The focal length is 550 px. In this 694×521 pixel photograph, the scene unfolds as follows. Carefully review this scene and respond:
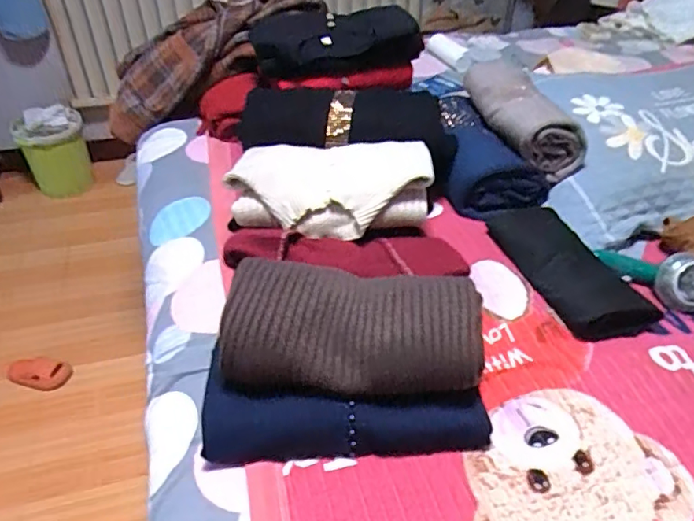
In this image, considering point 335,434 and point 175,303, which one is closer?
point 335,434

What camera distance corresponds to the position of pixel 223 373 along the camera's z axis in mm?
547

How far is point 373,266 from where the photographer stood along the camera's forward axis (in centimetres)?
66.0

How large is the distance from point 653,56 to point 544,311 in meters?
0.95

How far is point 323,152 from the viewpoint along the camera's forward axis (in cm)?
75.0

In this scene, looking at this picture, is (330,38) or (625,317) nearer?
(625,317)

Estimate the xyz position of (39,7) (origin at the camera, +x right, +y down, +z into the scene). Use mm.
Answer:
(-972, -800, 1726)

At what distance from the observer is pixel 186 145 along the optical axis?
948 millimetres

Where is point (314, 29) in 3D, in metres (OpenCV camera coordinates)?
(-0.055, -0.389, 0.919)

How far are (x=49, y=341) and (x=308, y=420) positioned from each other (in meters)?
1.31

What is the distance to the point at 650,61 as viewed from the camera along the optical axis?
125.5 cm

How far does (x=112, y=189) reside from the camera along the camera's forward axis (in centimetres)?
211.2

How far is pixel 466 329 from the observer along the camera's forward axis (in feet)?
1.69

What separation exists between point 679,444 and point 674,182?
0.46 m

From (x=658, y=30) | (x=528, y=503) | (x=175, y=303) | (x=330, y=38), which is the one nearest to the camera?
(x=528, y=503)

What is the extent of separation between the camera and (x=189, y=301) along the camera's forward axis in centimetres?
68.9

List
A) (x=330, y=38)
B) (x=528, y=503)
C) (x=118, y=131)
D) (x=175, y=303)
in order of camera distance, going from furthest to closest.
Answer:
1. (x=118, y=131)
2. (x=330, y=38)
3. (x=175, y=303)
4. (x=528, y=503)

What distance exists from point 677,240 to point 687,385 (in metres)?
0.26

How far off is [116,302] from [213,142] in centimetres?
93.4

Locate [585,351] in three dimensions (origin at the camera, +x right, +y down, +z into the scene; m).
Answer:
(0.273, 0.104, 0.624)

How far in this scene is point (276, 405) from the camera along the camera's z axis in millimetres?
534

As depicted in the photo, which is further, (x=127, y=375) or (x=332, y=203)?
(x=127, y=375)

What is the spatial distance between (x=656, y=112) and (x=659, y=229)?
248 millimetres
